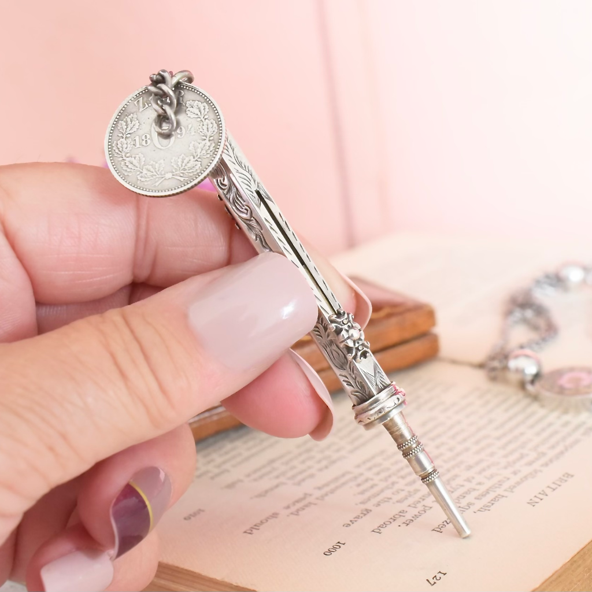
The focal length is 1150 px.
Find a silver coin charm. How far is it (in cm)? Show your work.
Pixel: (163, 152)
Opposite edges: (107, 163), (223, 122)
Size in the image = sqrt((223 - 107)**2 + (163 - 122)**2) = 123 px
True size ~ 1.9 cm
Depth = focal length * true size / size in the image = 1150 * 1.9 / 123 = 17.8 cm
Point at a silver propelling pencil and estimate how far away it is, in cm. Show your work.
Pixel: (198, 151)
Opposite edges: (137, 91), (467, 535)
Size in the image = sqrt((467 - 137)**2 + (535 - 91)**2) = 553 px
True size ~ 8.7 cm
Depth = focal length * true size / size in the image = 1150 * 8.7 / 553 = 18.1 cm
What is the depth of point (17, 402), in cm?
16.1
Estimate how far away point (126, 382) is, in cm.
16.5
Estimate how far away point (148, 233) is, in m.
0.201
